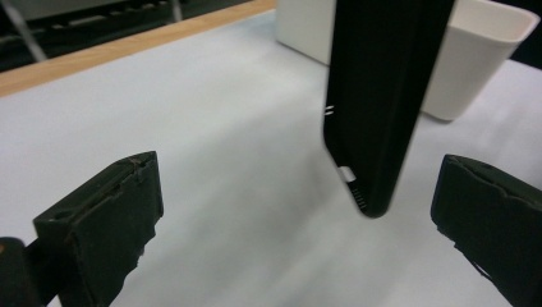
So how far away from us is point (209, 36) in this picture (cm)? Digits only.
41.5

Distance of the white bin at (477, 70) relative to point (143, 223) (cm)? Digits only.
29.7

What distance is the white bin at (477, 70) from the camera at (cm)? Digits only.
25.0

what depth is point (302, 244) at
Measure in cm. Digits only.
19.9

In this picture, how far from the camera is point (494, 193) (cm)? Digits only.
7.0

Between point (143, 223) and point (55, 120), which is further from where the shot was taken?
point (55, 120)

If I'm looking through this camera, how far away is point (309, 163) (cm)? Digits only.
25.2

